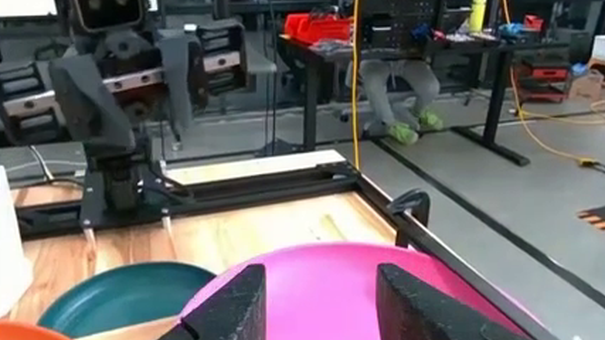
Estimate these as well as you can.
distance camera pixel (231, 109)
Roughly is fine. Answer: 147 in.
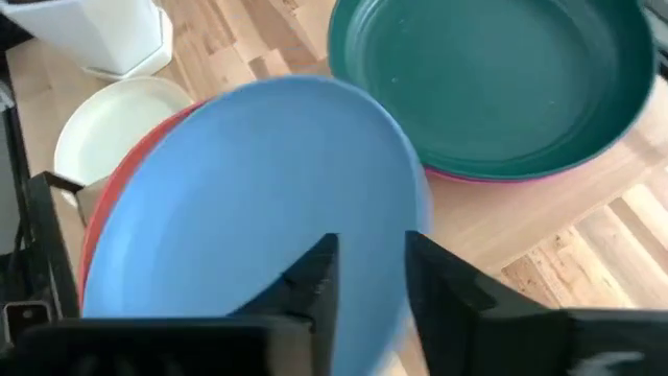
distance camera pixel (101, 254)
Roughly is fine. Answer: 7 in.
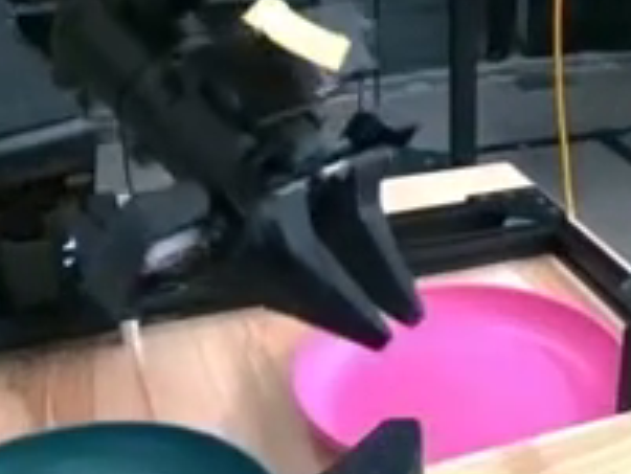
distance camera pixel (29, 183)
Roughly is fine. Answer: 25 in.
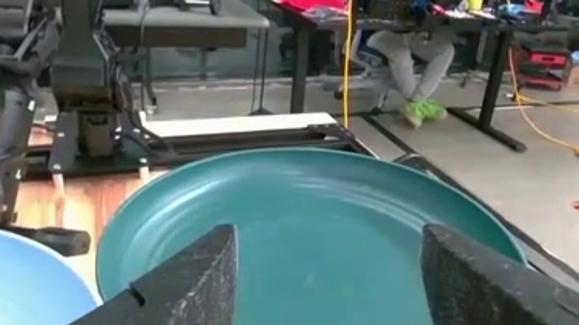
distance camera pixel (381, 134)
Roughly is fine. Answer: 131 in.
